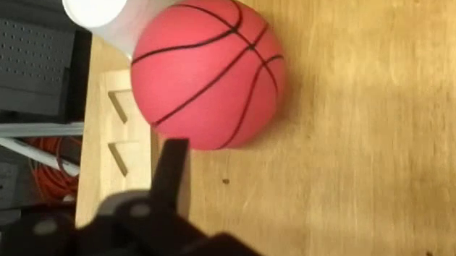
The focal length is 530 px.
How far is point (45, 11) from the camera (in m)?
1.134
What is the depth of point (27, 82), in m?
1.234
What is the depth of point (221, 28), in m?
0.342
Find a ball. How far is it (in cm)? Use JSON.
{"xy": [207, 59], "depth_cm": 33.4}
